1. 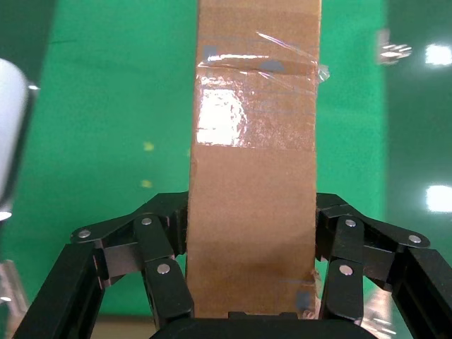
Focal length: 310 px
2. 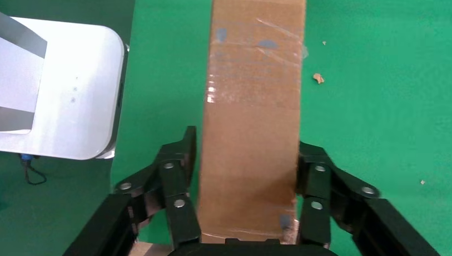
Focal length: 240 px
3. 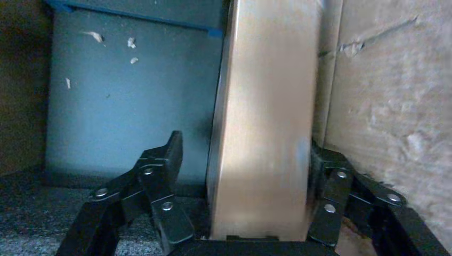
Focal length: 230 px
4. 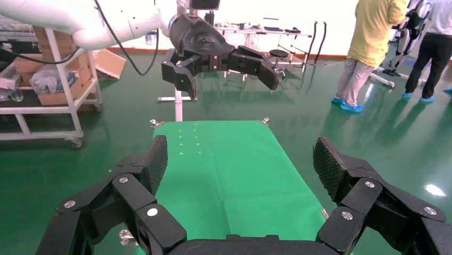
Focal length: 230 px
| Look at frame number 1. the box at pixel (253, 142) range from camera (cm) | 12.2 |
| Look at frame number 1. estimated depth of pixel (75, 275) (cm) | 8.8 |
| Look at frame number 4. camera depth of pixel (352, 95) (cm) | 255.5 |
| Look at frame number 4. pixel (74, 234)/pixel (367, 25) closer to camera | pixel (74, 234) |
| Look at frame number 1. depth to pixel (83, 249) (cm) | 9.8 |
